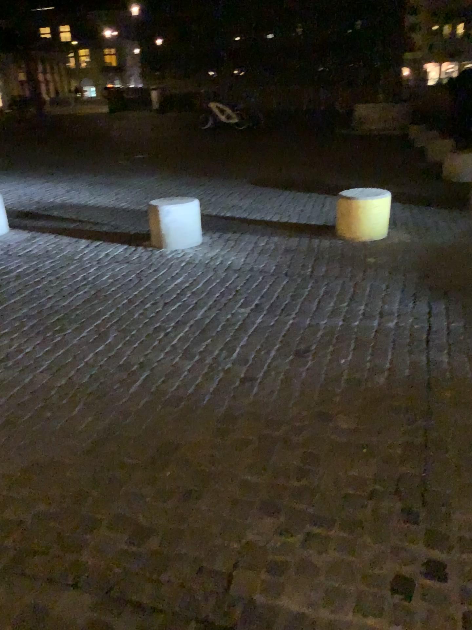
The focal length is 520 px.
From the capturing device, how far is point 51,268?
4.61 m

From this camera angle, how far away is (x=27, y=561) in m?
1.73

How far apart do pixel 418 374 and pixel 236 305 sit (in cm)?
139

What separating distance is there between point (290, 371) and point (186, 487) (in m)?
0.98

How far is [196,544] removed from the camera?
1762 millimetres

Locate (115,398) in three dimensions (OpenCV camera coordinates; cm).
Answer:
(-59, 45, 259)

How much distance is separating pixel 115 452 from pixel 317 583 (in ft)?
3.26

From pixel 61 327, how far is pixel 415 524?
2.45m

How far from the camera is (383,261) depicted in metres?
4.63

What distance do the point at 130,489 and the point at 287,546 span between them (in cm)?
64

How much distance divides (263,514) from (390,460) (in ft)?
1.95

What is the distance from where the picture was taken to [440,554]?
1688mm

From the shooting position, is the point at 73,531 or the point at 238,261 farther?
the point at 238,261

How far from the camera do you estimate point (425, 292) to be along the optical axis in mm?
3809

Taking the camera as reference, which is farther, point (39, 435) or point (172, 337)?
point (172, 337)

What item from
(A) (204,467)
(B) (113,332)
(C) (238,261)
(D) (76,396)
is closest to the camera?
(A) (204,467)

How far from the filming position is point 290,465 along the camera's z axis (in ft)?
6.89

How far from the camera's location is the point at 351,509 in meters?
1.87

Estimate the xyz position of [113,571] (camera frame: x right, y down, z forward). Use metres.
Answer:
(-0.39, 0.85, 1.68)

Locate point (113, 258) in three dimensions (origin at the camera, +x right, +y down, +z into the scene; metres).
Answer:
(-1.14, -0.47, 4.89)

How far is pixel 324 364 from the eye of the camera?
284cm

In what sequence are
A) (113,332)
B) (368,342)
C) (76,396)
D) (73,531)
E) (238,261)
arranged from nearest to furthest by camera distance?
1. (73,531)
2. (76,396)
3. (368,342)
4. (113,332)
5. (238,261)

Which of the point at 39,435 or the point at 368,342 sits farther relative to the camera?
the point at 368,342
